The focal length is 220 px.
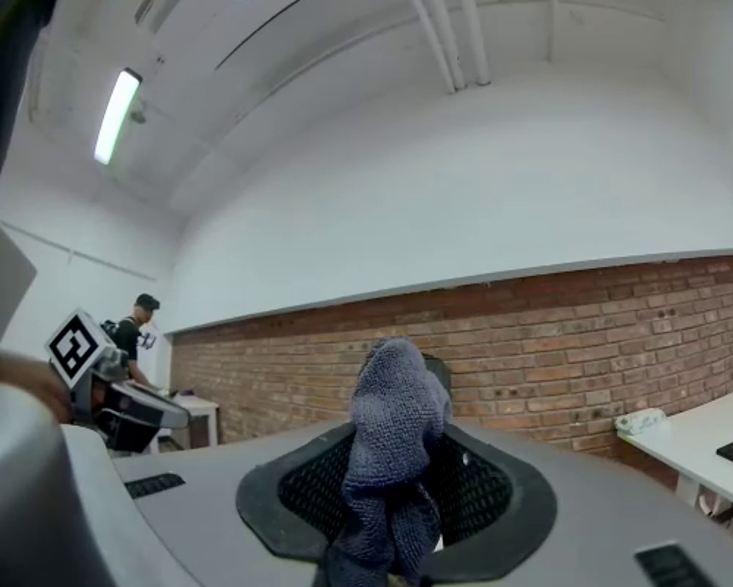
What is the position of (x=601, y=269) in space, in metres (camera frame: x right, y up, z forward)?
(0.962, 0.123, 0.622)

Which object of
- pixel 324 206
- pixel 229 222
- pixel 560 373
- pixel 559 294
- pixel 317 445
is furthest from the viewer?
pixel 229 222

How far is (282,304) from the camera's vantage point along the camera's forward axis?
123.6 centimetres

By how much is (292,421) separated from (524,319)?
132.3cm

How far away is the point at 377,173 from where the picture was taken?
45.14 inches

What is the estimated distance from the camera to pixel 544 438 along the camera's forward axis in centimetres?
57.2

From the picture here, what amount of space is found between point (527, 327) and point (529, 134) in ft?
3.10

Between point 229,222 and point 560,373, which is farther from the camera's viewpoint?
point 229,222

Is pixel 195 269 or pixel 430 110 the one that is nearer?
pixel 430 110

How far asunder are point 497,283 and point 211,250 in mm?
2416

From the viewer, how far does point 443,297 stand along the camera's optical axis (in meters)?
0.95

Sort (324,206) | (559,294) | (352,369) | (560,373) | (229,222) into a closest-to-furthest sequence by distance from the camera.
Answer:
(560,373) → (559,294) → (352,369) → (324,206) → (229,222)

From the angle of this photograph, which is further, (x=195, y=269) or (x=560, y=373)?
(x=195, y=269)

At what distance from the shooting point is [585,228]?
58.4 cm

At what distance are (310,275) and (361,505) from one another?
3.811 feet

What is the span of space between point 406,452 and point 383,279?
2.918 feet

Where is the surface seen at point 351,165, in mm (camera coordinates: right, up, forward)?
(-107, 780, 1270)

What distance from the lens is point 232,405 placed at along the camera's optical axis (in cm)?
149.7

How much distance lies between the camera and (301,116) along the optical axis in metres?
1.65

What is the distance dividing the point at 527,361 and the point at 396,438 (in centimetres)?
89.1

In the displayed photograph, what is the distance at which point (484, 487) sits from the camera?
0.06m

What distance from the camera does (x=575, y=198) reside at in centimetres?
62.5

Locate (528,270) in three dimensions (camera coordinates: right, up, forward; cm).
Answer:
(59.8, 9.5, 69.7)
